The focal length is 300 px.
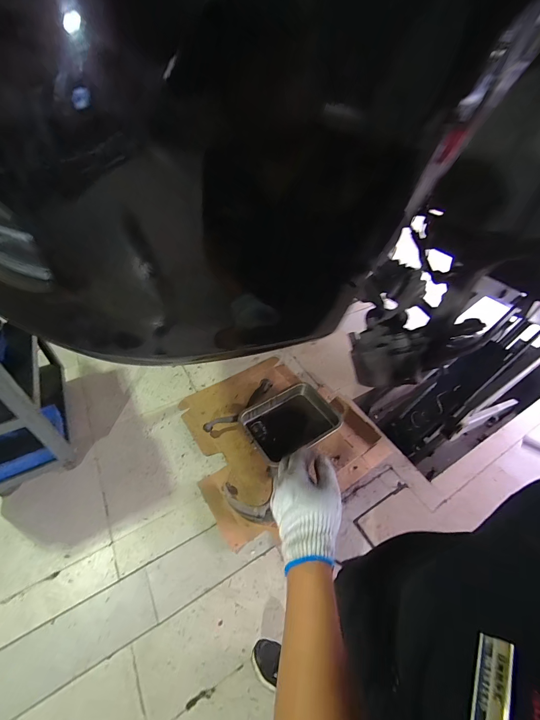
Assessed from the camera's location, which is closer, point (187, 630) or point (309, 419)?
point (187, 630)

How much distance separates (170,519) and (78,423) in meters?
0.727

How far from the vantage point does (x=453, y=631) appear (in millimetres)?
318

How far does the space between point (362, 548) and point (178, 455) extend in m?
0.917

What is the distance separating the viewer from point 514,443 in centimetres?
146.3

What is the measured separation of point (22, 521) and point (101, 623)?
20.43 inches

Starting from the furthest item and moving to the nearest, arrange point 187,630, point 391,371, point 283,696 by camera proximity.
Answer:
point 187,630, point 391,371, point 283,696

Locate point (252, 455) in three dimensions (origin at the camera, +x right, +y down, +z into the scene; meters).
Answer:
(-0.088, 0.468, 1.466)

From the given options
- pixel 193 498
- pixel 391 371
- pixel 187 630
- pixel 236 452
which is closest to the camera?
pixel 391 371

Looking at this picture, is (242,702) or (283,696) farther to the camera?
(242,702)

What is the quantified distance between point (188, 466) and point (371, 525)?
85.8cm

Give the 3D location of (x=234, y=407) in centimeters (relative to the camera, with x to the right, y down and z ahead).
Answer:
(-20.0, 26.4, 165.3)

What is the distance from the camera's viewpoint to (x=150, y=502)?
1313 millimetres

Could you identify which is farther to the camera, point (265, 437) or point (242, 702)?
point (265, 437)

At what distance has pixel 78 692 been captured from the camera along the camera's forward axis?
930mm

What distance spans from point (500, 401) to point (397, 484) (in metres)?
0.935

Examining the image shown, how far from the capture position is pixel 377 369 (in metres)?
0.644

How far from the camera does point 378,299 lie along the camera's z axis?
2.562ft

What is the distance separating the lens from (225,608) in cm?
108.1

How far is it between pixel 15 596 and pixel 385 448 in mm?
1589

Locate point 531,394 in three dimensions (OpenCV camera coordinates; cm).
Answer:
(155.1, 20.4, 176.7)

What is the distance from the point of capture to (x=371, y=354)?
0.646 m

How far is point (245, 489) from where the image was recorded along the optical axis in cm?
134.1
